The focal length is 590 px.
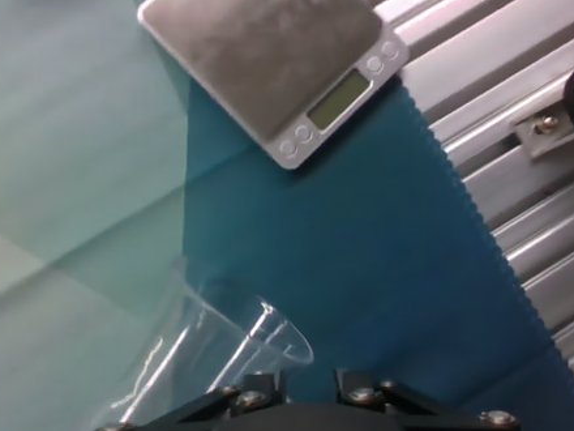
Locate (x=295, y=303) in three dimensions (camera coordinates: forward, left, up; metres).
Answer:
(0.354, -0.005, -0.053)

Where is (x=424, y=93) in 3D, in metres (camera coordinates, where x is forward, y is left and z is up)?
(0.362, -0.085, 0.076)

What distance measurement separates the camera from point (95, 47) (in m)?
0.345

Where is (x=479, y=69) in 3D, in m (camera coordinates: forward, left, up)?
(0.365, -0.120, 0.091)

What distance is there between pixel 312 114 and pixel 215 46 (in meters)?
0.066

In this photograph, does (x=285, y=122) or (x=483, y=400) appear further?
(x=483, y=400)

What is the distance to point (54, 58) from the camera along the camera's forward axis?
34.4cm

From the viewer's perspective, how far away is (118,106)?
0.346 metres

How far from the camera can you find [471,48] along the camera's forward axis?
0.364 metres

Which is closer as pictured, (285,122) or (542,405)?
(285,122)

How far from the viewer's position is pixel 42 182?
343 millimetres

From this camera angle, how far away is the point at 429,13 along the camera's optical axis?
1.187 ft

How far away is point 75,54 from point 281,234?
0.156 meters

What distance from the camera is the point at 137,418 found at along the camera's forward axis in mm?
348

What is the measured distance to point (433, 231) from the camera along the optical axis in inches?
14.19

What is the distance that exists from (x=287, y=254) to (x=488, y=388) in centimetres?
15.2

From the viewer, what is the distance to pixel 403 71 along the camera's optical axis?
0.361 meters

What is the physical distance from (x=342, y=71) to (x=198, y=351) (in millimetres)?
185

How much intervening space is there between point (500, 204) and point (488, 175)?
0.020 m

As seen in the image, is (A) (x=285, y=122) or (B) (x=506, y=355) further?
(B) (x=506, y=355)

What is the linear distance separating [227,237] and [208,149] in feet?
0.173
